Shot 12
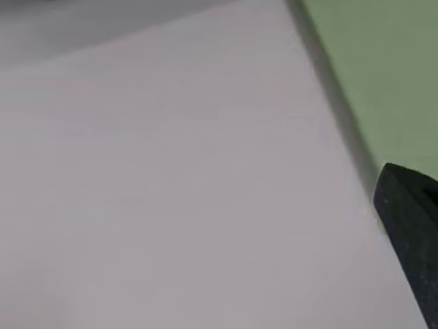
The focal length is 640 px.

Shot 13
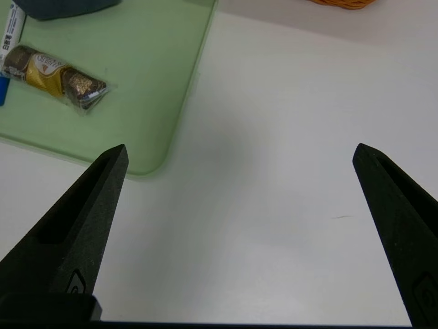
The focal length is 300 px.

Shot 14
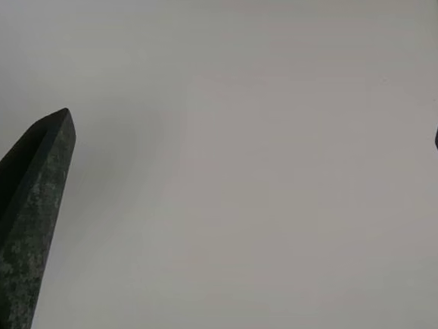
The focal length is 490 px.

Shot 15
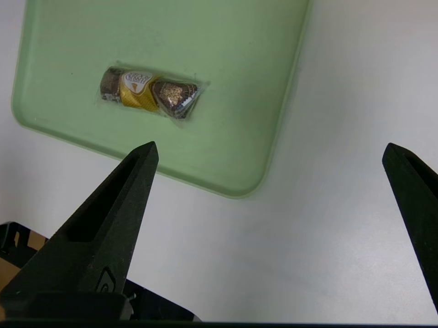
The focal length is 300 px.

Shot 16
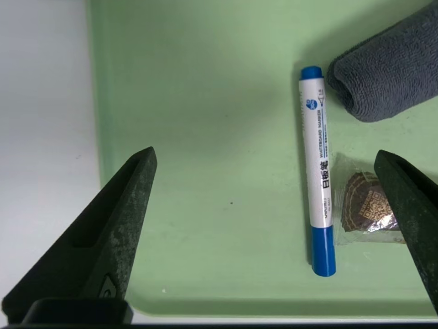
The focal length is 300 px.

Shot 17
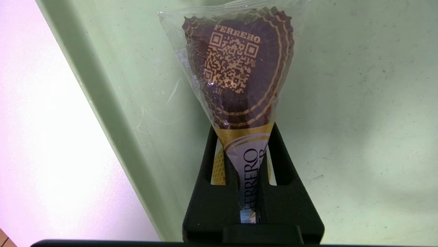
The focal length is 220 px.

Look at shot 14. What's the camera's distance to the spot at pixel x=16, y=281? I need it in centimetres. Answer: About 8.4 centimeters.
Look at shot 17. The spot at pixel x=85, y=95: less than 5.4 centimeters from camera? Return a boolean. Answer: False
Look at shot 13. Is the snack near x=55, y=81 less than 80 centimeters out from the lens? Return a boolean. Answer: True
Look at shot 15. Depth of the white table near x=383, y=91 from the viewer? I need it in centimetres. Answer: It's about 25.2 centimeters away.
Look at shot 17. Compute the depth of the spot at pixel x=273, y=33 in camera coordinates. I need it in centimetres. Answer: The camera is 7.5 centimeters from the spot at pixel x=273, y=33.
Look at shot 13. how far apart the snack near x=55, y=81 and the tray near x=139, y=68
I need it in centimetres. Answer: Just about 9.3 centimeters.
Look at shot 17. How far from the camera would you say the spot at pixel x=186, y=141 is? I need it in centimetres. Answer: Estimated at 13.3 centimeters.
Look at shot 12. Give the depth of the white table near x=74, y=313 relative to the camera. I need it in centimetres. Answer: Approximately 37.1 centimeters.
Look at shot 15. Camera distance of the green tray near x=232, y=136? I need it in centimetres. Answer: 31.1 centimeters.
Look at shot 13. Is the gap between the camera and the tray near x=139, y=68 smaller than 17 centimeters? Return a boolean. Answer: False
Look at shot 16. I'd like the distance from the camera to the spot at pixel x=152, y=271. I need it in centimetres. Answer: The depth is 23.0 centimeters.
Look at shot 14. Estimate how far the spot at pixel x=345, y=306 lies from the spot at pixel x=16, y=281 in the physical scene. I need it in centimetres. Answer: About 26.4 centimeters apart.
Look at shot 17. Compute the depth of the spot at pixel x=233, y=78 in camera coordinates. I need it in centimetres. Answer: The camera is 7.6 centimeters from the spot at pixel x=233, y=78.
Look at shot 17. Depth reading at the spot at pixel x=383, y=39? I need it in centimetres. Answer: Close to 10.4 centimeters.
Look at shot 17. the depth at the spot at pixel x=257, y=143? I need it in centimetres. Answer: It's roughly 8.2 centimeters from the lens.
